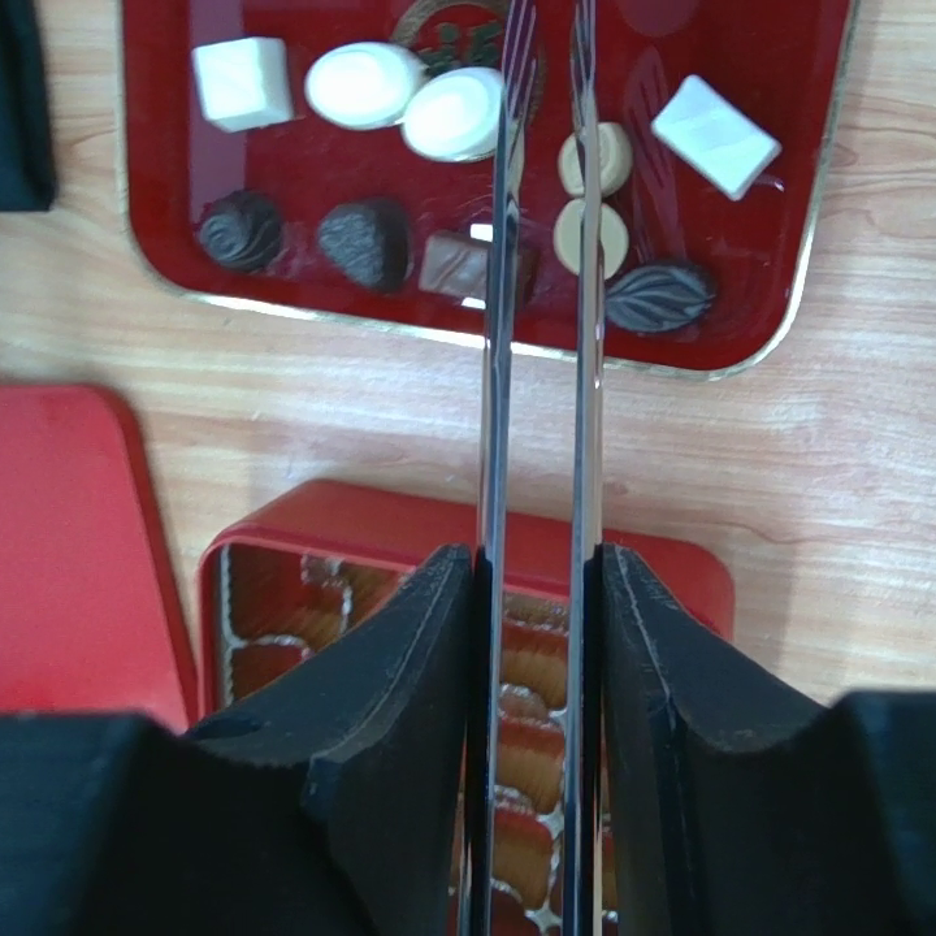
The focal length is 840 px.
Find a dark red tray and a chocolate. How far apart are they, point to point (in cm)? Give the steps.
Dark red tray: pixel (759, 47), depth ≈ 25.4 cm
Chocolate: pixel (239, 235), depth ≈ 29.5 cm
Gap in the image plane ≈ 17.9 cm
Depth gap = 29.5 - 25.4 = 4.1 cm
Total distance = √(gap in the image plane² + depth gap²) = √(17.9² + 4.1²) = 18.4 cm
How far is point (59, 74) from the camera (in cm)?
31.6
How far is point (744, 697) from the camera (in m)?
0.079
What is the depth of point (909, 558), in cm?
28.8
